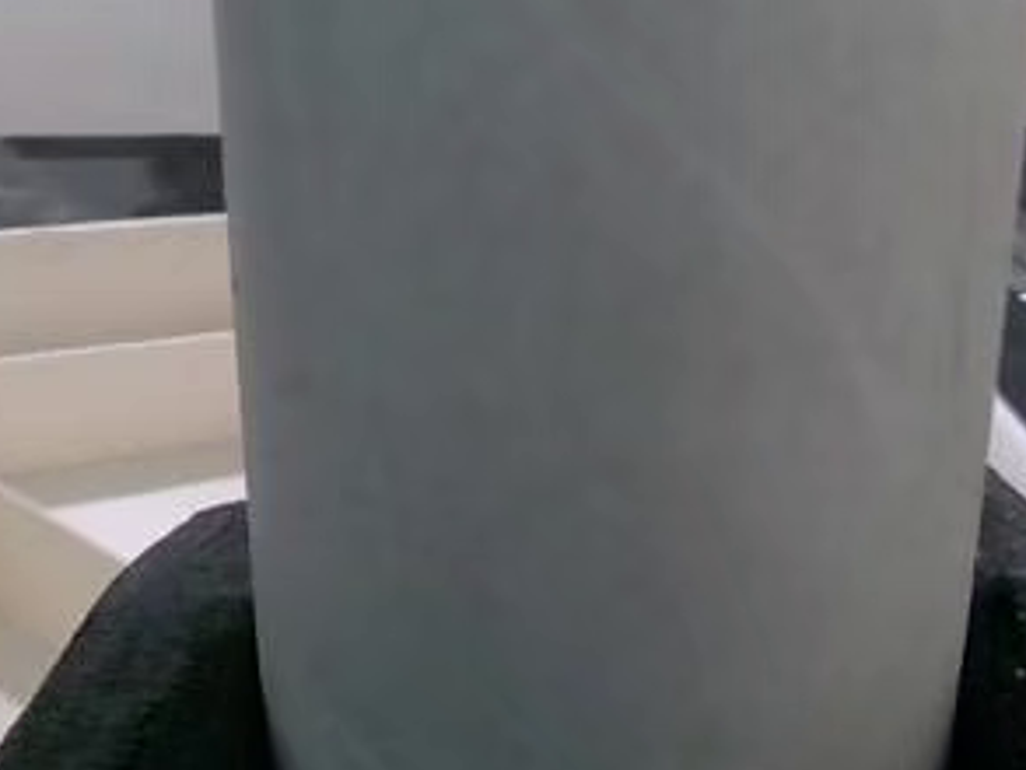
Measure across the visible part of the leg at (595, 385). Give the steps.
Physical span ~ 3.5 cm
Edges: (243, 385), (992, 385)
Apparent span = 992 - 243 = 749 px
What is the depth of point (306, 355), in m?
0.06
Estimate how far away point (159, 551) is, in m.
0.08
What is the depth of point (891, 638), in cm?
6.4
